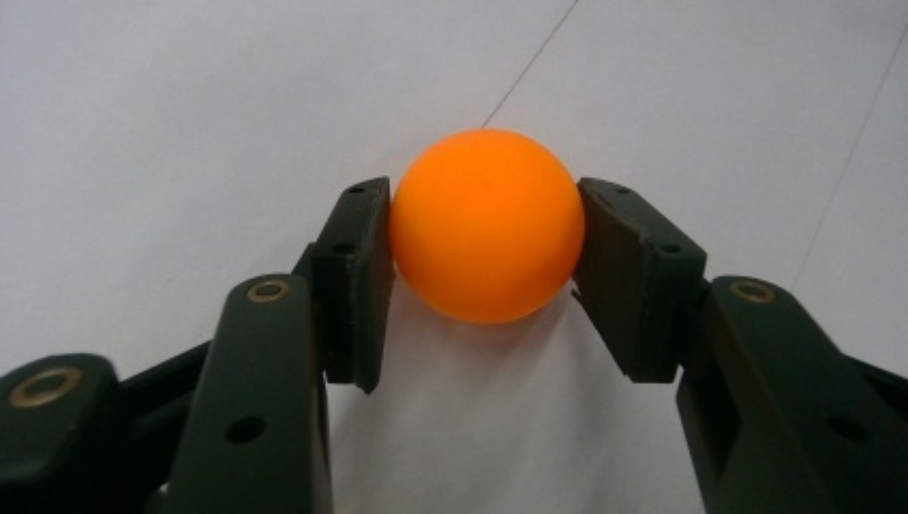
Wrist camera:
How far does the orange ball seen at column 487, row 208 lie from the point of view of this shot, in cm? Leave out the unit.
8.8
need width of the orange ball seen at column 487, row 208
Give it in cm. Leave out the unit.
3.9
